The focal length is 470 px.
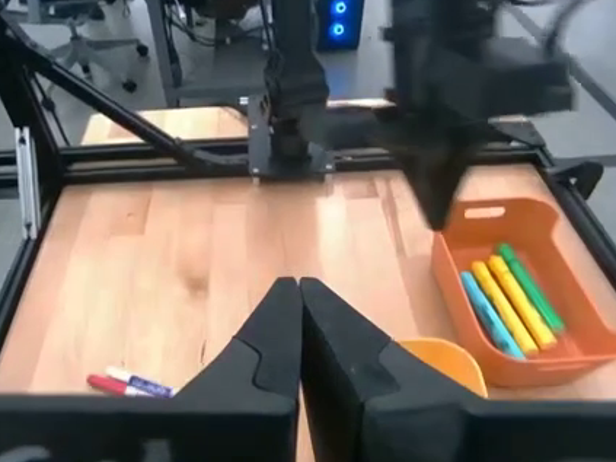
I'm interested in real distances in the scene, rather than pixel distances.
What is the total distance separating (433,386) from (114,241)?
2.020ft

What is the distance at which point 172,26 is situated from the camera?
5.927 feet

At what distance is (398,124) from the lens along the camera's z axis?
14.14 inches

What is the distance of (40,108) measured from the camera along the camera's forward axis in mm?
586

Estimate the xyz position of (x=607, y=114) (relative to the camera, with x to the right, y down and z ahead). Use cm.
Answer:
(130.9, -51.3, 223.7)

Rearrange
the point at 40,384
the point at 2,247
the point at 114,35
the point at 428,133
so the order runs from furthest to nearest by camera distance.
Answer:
the point at 114,35 > the point at 2,247 > the point at 40,384 > the point at 428,133

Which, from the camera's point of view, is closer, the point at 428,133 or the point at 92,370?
the point at 428,133

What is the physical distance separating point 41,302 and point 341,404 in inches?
22.83

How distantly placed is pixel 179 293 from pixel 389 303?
24.9cm

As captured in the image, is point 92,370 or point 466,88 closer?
point 466,88

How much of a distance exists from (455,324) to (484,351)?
7.7cm

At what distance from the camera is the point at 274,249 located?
615 mm

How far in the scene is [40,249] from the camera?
0.599 metres

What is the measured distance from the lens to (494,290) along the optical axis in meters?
0.568

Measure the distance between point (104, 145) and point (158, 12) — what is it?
117.6cm

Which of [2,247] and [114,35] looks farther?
[114,35]

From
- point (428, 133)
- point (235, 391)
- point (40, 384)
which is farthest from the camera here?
point (40, 384)

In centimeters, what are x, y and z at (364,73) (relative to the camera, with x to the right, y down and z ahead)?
(27.5, -77.8, 238.4)

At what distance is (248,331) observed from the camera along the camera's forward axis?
0.250ft

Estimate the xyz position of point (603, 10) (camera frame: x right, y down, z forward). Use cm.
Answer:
(171.1, -128.4, 295.7)

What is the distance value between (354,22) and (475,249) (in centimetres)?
218.4

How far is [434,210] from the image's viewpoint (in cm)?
37.7

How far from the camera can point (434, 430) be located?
45mm
